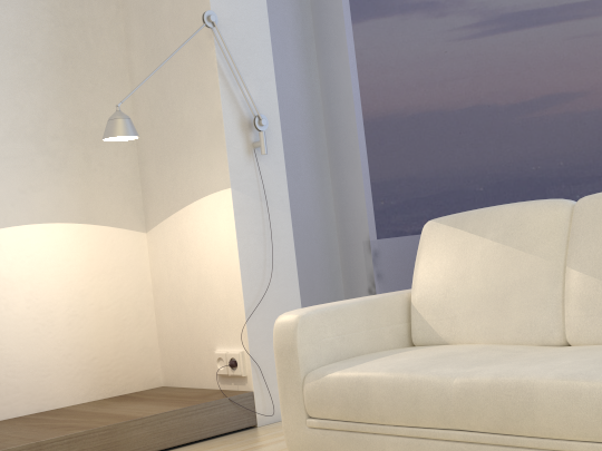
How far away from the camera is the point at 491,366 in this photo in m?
2.94

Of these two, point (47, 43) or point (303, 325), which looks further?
point (47, 43)

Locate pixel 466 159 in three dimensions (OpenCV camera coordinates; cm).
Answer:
(175, -70, 1064)

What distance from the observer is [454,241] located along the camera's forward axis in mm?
3672

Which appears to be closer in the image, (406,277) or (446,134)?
(406,277)

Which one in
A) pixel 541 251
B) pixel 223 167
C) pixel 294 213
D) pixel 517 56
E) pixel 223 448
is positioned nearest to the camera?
pixel 541 251

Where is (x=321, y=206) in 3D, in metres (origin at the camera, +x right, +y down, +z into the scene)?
(0.15, -0.14, 7.52)

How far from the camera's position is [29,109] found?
4.59m

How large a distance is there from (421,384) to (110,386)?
220cm

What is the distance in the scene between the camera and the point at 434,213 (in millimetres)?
10679

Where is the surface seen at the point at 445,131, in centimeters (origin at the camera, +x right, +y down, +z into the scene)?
(153, -100, 1067)

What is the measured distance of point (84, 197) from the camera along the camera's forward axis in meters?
4.75

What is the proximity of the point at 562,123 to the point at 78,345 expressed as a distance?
7.18 m

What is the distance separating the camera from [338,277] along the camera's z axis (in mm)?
7570

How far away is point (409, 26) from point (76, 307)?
6.93m

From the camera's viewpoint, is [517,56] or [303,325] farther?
[517,56]

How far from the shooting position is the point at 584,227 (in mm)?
3297

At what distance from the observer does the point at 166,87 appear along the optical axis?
4768mm

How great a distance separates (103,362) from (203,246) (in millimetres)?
758

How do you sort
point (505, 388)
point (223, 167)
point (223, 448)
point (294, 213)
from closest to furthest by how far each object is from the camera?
point (505, 388)
point (223, 448)
point (223, 167)
point (294, 213)

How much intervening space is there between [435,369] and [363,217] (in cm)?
439

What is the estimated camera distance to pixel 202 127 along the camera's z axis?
4.59 meters

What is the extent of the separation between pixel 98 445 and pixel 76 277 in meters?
1.05
